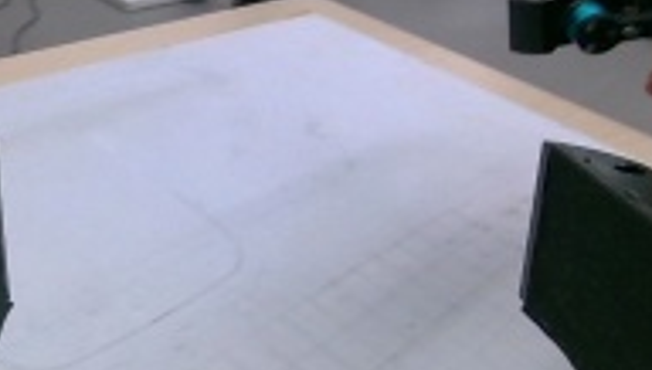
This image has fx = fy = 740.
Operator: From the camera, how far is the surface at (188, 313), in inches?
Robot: 13.2 in
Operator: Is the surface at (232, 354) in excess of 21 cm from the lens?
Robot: yes
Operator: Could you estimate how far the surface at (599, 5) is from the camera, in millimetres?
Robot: 282 mm
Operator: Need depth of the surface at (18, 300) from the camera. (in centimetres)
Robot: 31.4 cm
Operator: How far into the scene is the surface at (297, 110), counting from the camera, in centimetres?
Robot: 53.2 cm
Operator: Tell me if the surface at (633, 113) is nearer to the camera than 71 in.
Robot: no
